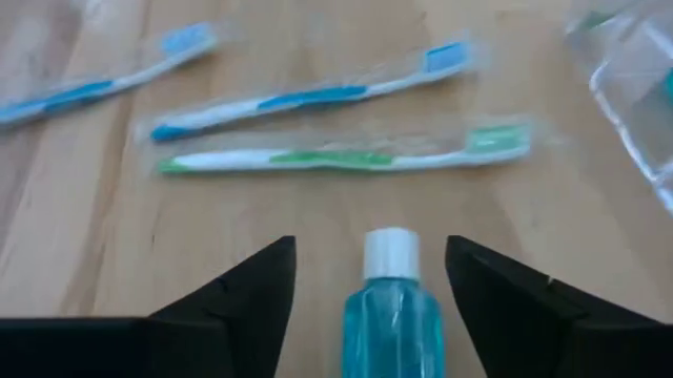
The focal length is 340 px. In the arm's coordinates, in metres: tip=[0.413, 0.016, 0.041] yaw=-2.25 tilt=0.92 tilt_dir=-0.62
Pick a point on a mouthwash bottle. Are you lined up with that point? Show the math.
Mouthwash bottle: pixel (391, 305)
Going straight down, the gripper lands at: (370, 263)
Error right in the picture ≈ 0.005 m
Error up in the picture ≈ -0.016 m
Picture right, in the arm's axes = (cos(yaw), sin(yaw)) = (cos(-2.25), sin(-2.25)) = (-0.628, -0.778)
Picture up, in the arm's axes = (-sin(yaw), cos(yaw)) = (0.778, -0.628)
Move = error right × picture right + error up × picture up = 0.005 × (-0.628, -0.778) + (-0.016) × (0.778, -0.628) = (-0.016, 0.006) m
New position = tip + move = (0.413, 0.016) + (-0.016, 0.006) = (0.397, 0.022) m
Distance to move = √((-0.016)² + 0.006²) = 0.017 m
Lined up (within 0.02 m)? 0.017 < 0.02, so yes
